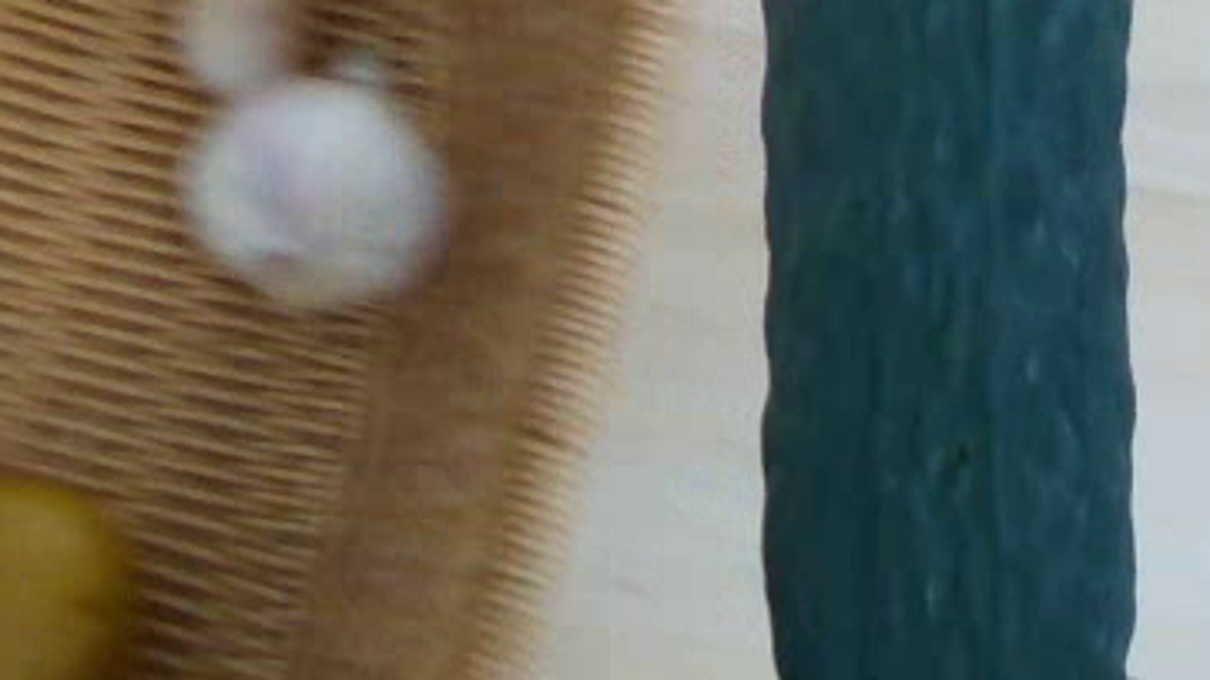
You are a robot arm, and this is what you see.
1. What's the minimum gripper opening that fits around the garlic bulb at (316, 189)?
About 0.046 m.
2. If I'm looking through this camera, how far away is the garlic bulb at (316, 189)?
The depth is 0.391 m.
